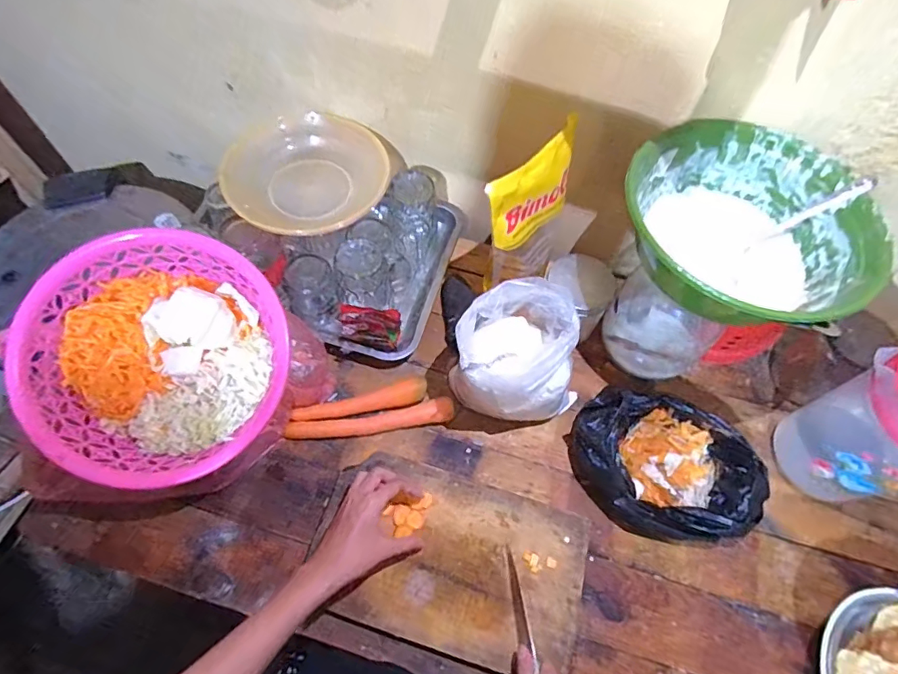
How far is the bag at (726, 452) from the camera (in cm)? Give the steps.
Edge pixels: (570, 468), (767, 468)
Physical size ≈ 23.8 cm
Apparent size = 767 - 570 = 197 px
Focal length ≈ 500 px
Depth = focal length * physical size / apparent size = 500 * 23.8 / 197 = 60.4 cm
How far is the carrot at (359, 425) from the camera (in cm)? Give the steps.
Edge pixels: (284, 436), (455, 409)
Physical size ≈ 22.0 cm
Apparent size = sqrt((455 - 284)^2 + (436 - 409)^2) = 173 px
Depth = focal length * physical size / apparent size = 500 * 22.0 / 173 = 63.6 cm
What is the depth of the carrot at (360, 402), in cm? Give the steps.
Edge pixels: (291, 420), (426, 384)
Physical size ≈ 18.0 cm
Apparent size = sqrt((426 - 291)^2 + (420 - 384)^2) = 140 px
Depth = focal length * physical size / apparent size = 500 * 18.0 / 140 = 64.3 cm
